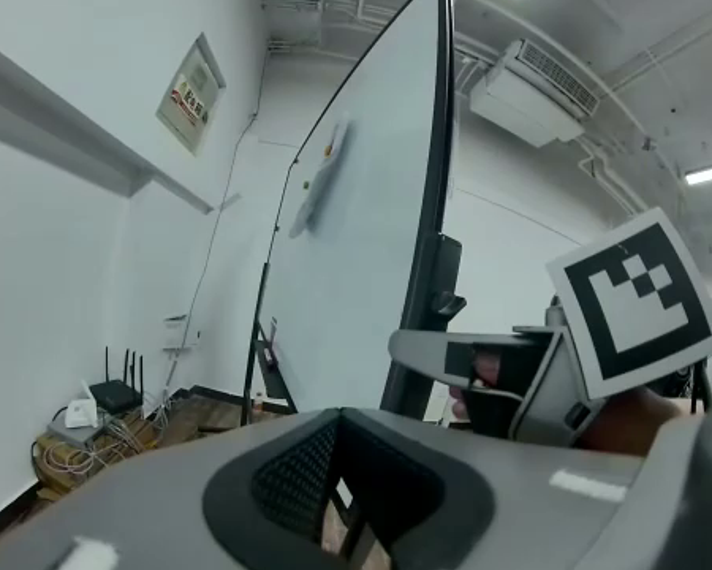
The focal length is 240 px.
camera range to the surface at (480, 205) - 79.0 inches
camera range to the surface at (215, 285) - 64.8 inches
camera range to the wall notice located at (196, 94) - 37.9 inches
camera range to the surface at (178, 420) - 48.6 inches
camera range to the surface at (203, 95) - 40.3 inches
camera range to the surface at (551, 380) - 3.4 inches
